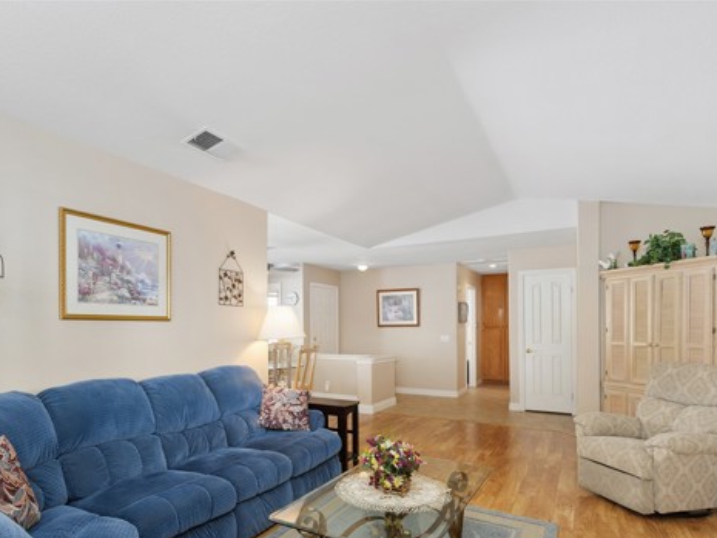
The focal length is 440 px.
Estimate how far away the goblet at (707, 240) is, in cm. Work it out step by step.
Opposite edges: (707, 225), (707, 256)
True size ≈ 27.0 cm
Size in the image = 256 − 225 = 31 px
Depth = focal length × true size ÷ size in the image = 440 × 27.0 ÷ 31 = 383.2 cm
